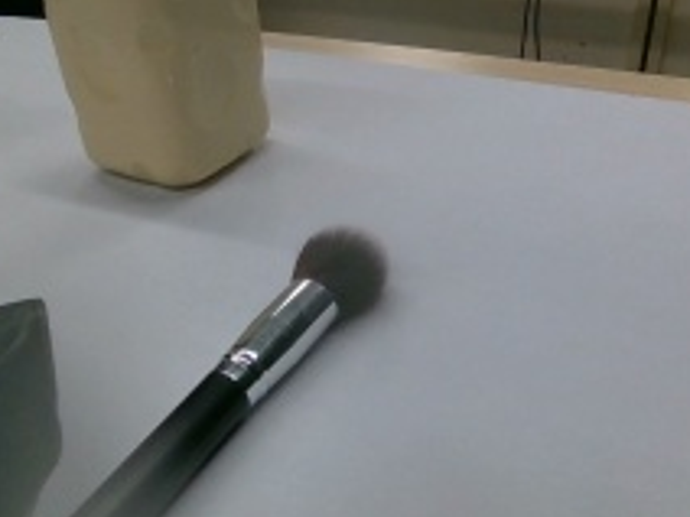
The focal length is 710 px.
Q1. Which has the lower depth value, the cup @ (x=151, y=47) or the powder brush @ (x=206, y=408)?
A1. the powder brush

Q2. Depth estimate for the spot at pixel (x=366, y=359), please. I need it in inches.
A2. 9.5 inches

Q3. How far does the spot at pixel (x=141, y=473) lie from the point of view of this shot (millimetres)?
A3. 190 millimetres

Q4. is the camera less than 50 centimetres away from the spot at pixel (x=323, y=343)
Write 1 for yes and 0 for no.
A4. 1

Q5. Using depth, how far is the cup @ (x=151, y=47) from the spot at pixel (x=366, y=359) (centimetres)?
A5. 17.1 centimetres

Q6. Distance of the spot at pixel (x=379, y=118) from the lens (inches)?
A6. 16.4 inches

